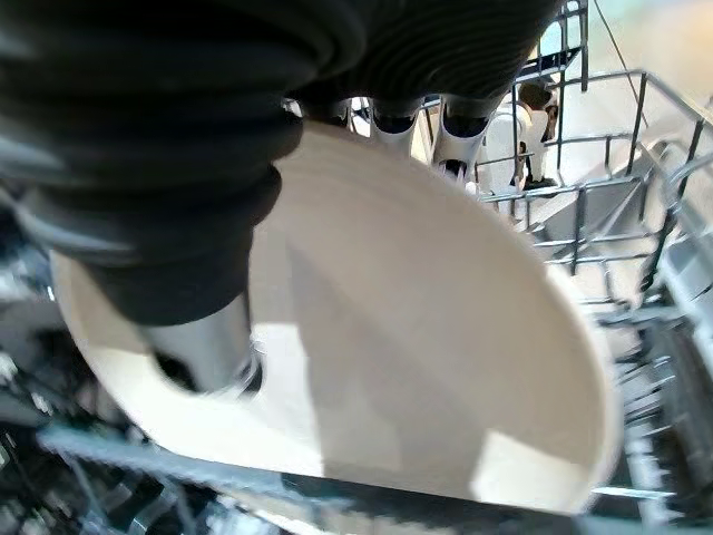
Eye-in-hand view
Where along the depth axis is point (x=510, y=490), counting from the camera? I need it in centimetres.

12.3cm

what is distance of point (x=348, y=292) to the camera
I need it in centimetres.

12.7cm

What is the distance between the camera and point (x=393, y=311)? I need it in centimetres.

12.1cm

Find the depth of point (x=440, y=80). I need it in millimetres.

79mm

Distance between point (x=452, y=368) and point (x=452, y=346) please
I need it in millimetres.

8mm

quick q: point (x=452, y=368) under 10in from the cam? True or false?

true

